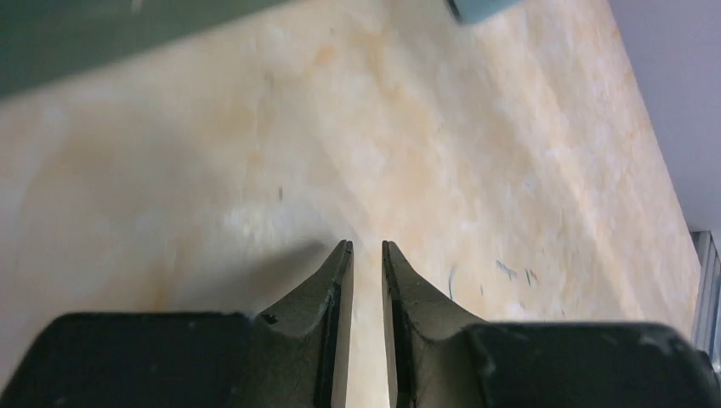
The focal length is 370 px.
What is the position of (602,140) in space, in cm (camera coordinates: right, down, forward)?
(22.8, -6.1, 35.2)

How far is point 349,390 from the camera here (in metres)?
0.15

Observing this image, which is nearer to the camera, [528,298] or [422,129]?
[422,129]

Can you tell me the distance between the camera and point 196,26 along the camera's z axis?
13.0 cm

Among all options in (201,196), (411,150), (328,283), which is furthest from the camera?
(411,150)

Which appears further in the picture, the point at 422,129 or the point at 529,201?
the point at 529,201

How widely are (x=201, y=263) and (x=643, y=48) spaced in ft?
1.94

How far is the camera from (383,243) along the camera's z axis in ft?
0.55

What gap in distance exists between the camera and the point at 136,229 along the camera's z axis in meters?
0.11

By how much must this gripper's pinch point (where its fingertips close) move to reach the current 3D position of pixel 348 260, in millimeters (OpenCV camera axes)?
(-6, 0, -24)

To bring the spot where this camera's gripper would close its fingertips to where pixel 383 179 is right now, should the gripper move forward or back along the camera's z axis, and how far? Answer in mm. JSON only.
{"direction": "forward", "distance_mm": 27}

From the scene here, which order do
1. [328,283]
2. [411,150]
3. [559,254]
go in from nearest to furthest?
1. [328,283]
2. [411,150]
3. [559,254]

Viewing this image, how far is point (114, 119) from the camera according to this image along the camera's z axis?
113 millimetres

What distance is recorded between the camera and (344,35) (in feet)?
0.56

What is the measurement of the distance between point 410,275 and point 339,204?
61 millimetres

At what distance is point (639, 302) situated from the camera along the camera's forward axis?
36.5cm

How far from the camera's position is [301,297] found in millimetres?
88

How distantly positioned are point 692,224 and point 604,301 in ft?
1.32

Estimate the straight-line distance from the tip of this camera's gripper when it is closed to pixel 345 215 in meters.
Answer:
0.02

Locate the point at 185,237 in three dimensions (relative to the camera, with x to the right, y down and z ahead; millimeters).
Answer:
(-60, 11, 121)

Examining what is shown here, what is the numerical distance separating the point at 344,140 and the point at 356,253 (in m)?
0.05

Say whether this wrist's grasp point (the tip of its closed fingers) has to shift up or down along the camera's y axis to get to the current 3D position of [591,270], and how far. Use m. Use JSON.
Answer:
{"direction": "down", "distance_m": 0.036}

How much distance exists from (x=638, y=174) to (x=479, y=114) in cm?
29.1

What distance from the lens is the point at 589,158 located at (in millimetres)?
328

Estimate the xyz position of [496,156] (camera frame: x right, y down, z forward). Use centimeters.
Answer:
(8.4, -3.1, 23.7)

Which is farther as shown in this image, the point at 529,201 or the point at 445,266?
the point at 529,201

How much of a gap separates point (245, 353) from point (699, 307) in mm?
661
